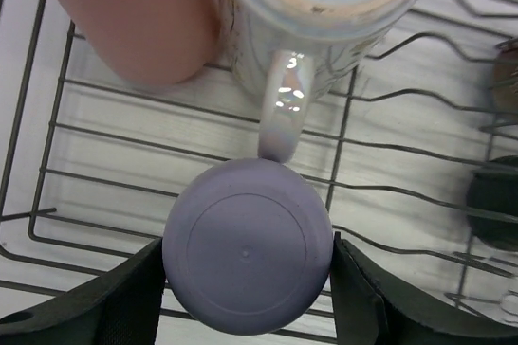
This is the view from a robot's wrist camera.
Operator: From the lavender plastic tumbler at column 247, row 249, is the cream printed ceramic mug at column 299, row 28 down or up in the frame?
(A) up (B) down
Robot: (A) up
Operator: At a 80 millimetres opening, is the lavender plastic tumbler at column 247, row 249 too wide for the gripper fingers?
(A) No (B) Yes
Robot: (A) No
